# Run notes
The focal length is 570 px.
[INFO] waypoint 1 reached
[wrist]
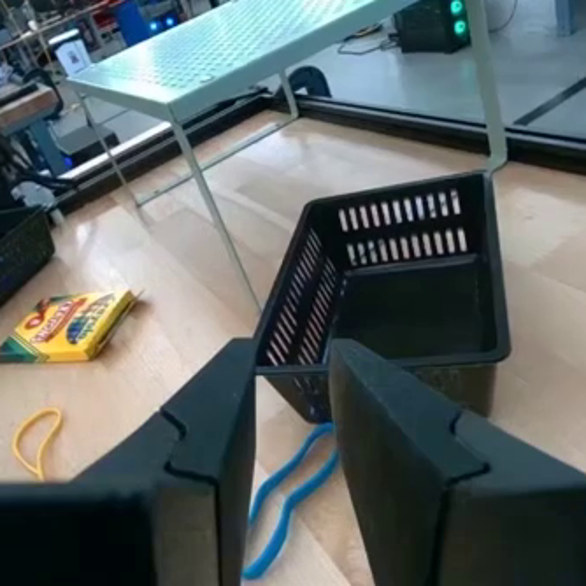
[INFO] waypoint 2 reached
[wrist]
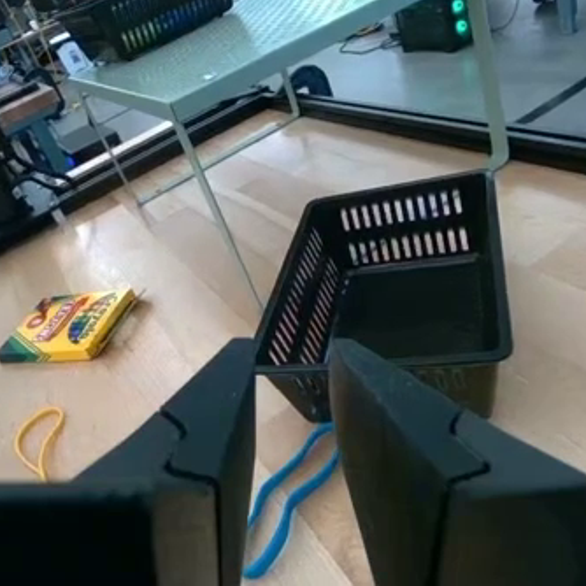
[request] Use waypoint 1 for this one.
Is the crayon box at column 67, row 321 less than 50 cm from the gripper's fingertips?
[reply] Yes
